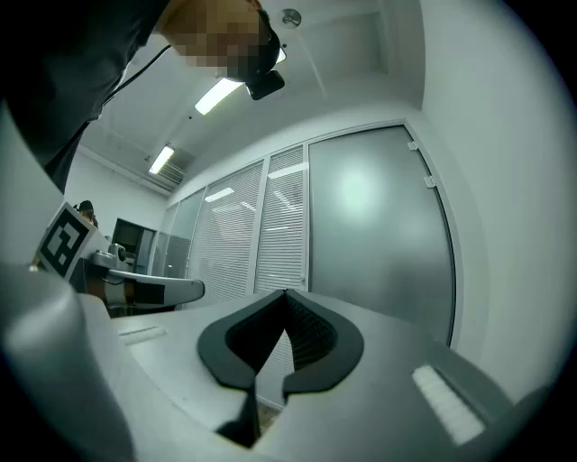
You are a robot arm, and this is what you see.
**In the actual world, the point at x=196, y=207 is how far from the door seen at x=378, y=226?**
213.7 cm

